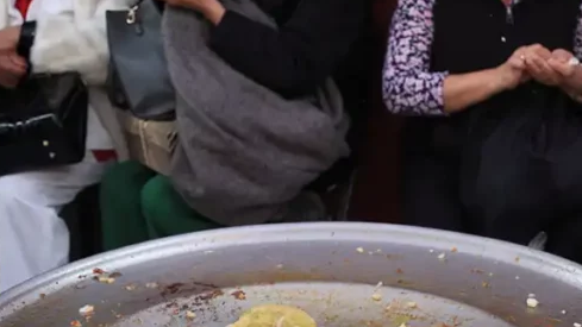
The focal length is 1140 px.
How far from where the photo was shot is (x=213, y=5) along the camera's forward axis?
279 cm

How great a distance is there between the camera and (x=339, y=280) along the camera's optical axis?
174 centimetres

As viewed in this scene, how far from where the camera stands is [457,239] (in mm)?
1793

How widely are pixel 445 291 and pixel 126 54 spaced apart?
1.40 m

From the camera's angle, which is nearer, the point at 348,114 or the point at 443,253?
the point at 443,253

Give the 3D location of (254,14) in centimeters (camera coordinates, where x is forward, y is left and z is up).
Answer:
(288, 9, 37)

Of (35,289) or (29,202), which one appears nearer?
(35,289)

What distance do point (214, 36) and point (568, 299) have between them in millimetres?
1387

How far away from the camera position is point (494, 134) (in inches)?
108

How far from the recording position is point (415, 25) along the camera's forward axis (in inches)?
113

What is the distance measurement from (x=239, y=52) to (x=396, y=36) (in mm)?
406

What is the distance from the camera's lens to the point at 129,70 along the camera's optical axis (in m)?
2.83

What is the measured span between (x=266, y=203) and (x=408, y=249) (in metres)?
1.04

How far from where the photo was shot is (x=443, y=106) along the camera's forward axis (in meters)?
2.77

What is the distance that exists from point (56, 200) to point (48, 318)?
146 cm

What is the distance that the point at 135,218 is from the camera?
9.92 ft

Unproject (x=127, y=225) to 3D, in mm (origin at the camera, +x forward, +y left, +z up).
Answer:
(3029, 430, -163)

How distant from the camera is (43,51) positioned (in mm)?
3008

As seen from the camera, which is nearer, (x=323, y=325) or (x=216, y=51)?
(x=323, y=325)

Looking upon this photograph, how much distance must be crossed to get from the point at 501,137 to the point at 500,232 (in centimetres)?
23

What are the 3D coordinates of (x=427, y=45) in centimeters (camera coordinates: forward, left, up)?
(286, -34, 30)
